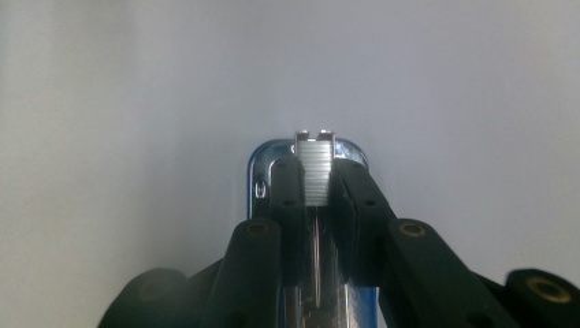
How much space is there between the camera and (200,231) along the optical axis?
0.466ft

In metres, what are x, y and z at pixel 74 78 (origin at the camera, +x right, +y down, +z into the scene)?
(-0.116, -0.046, 0.159)

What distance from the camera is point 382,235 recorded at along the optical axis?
72 mm

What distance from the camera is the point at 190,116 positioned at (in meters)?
0.154

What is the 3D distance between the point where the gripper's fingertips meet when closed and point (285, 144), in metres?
0.024

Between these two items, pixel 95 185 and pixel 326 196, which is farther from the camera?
pixel 95 185

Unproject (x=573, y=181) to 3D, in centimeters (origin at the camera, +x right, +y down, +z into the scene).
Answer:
(14.3, 0.9, 14.9)

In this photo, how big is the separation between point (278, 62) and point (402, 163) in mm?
85

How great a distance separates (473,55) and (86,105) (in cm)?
21.1

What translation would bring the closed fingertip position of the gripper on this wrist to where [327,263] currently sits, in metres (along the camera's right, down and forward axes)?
(0.003, 0.024, -0.020)

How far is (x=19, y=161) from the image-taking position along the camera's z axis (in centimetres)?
14.8

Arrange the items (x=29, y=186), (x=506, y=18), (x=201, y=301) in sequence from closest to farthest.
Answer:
(x=201, y=301) → (x=29, y=186) → (x=506, y=18)

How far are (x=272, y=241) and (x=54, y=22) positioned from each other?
0.189 metres

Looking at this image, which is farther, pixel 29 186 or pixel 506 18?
pixel 506 18

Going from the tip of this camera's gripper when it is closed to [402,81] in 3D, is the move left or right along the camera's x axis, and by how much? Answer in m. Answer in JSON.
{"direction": "right", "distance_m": 0.052}

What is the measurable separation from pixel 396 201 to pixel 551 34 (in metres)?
0.134

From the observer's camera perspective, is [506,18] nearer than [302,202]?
No

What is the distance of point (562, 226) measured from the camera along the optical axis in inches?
5.67

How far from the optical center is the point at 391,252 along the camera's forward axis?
65 mm

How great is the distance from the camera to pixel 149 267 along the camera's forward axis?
0.138 meters

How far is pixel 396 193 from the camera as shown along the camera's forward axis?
5.78 inches

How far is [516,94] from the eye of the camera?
159mm

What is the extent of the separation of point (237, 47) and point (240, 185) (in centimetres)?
7.7

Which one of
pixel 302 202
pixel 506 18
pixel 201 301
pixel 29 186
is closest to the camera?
pixel 201 301

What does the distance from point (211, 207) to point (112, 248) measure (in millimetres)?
50

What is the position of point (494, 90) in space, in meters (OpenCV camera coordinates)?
(0.111, -0.039, 0.159)

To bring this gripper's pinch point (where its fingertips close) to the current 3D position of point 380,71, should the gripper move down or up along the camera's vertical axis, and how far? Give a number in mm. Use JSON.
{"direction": "up", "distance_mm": 56}
